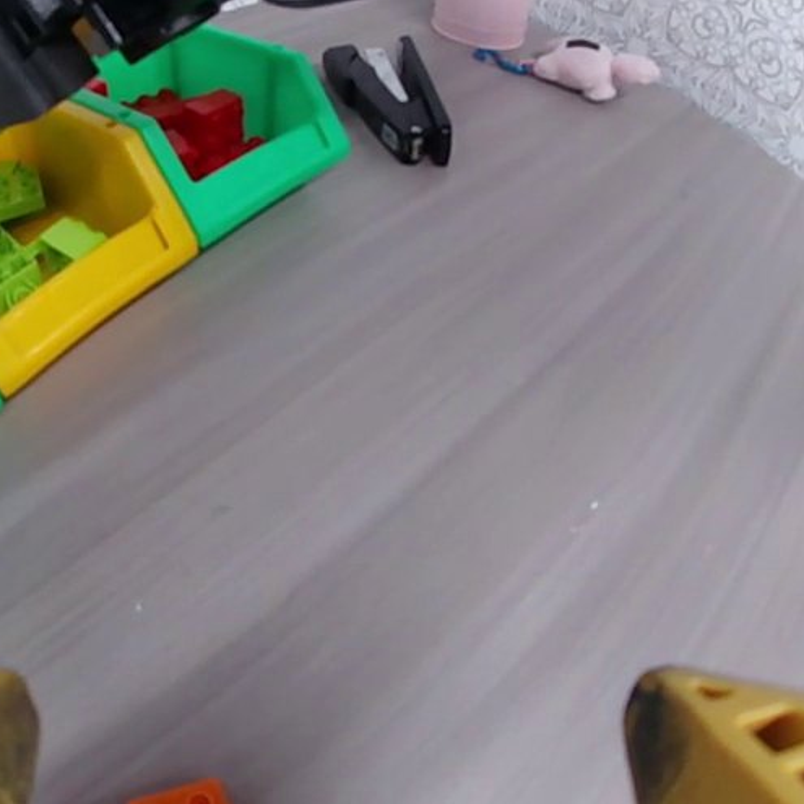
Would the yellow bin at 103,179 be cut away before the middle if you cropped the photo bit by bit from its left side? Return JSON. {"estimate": "yes"}
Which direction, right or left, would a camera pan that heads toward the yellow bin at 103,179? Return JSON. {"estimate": "left"}
